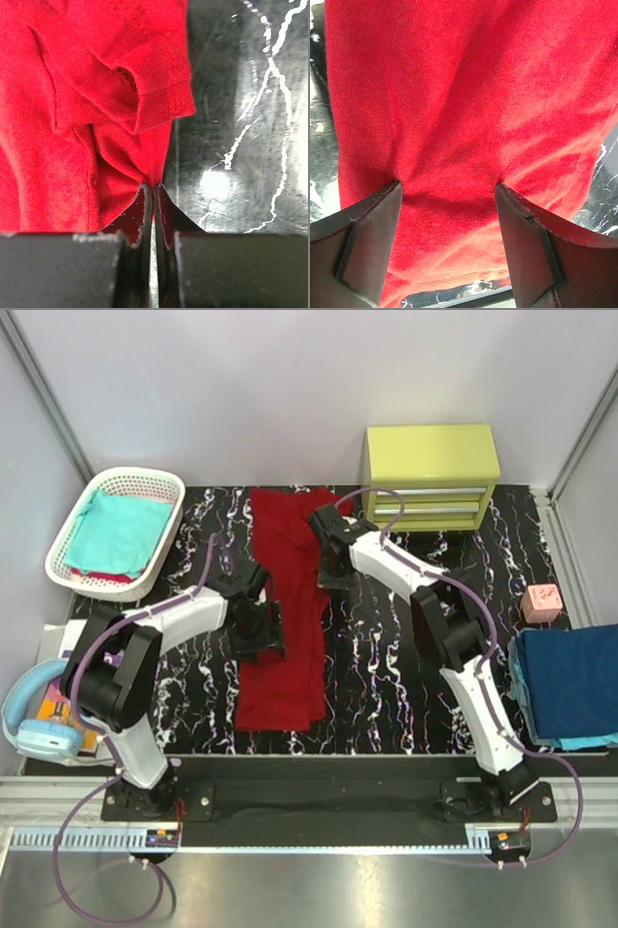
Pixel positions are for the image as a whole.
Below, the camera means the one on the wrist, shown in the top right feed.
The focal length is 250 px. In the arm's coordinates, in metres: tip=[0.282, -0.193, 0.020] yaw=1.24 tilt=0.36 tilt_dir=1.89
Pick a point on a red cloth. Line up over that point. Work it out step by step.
Red cloth: at (461, 96)
Where the gripper would land: (444, 185)
Gap right in the image ≈ 0.009 m
Gap up in the image ≈ 0.055 m
Image right, in the arm's axes = (cos(yaw), sin(yaw)) = (cos(1.24), sin(1.24)) = (0.325, 0.946)
Image up, in the arm's axes = (-sin(yaw), cos(yaw)) = (-0.946, 0.325)
Move = gap right · image right + gap up · image up = 0.009 · (0.325, 0.946) + 0.055 · (-0.946, 0.325) = (-0.049, 0.026) m
Target = tip + move = (0.282, -0.193) + (-0.049, 0.026) = (0.233, -0.167) m
Length of the move = √((-0.049)² + 0.026²) = 0.055 m
Lined up before moving (within 0.02 m)? 0.055 ≥ 0.02, so no
